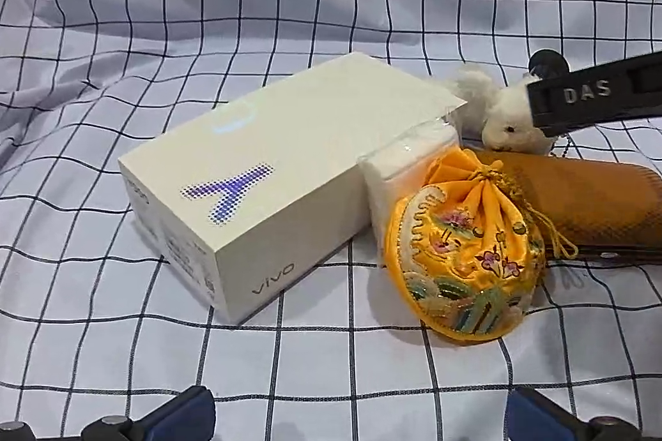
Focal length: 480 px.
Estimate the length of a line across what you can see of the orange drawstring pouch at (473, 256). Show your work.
True size ≈ 7.5 cm
Edges: (417, 192), (524, 313)
Size in the image = √((524 − 417)² + (313 − 192)²) = 162 px
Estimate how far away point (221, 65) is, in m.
0.370
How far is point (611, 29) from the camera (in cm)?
37.5
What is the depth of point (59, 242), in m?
0.245
